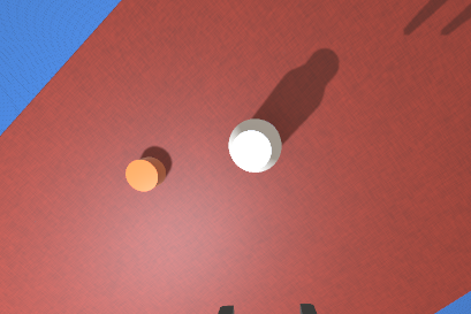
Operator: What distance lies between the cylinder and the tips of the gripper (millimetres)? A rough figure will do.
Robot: 270
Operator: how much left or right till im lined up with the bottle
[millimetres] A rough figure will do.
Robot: left 7
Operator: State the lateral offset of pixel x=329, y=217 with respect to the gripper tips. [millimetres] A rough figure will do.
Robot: right 86
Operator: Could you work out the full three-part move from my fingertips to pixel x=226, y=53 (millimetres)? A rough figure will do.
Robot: left 43, up 144 and forward 255
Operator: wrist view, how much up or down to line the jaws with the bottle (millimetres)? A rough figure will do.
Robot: up 53
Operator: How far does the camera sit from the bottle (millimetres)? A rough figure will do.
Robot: 208
